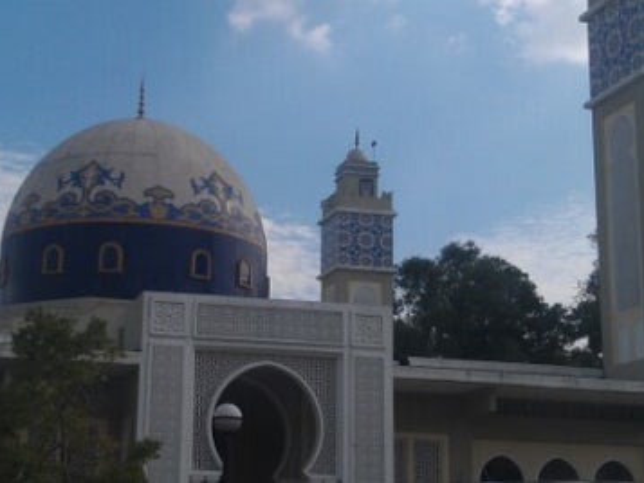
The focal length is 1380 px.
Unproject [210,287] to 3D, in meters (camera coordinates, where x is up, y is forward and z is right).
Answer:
(-0.73, 21.77, -1.77)

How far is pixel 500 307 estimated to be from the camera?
39.0 metres

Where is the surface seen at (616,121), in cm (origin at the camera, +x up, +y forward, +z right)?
(204, 2385, 498)

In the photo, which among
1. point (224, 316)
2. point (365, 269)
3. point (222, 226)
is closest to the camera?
point (224, 316)

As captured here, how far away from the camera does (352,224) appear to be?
115 ft

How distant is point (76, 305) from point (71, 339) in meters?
6.05

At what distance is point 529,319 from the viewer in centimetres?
3904

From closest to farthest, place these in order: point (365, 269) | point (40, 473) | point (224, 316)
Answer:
point (40, 473) → point (224, 316) → point (365, 269)

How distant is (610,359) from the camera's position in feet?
76.4

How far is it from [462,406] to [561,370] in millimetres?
3004

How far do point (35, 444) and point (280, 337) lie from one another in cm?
525

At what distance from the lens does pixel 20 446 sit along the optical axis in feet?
45.5

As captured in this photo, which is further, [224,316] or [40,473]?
[224,316]

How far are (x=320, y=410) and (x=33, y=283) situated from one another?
5622 millimetres

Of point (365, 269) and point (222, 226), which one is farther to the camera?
point (365, 269)

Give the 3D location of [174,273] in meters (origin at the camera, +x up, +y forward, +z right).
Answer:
(-0.50, 21.55, -2.32)

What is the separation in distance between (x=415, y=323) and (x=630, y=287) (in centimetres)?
1885

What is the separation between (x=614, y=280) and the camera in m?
23.5

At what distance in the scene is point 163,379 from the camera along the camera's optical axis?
18.1m

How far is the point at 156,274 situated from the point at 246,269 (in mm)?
1778

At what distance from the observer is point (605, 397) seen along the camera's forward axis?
2155cm

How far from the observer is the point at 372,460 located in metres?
18.8

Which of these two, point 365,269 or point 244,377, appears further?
point 365,269
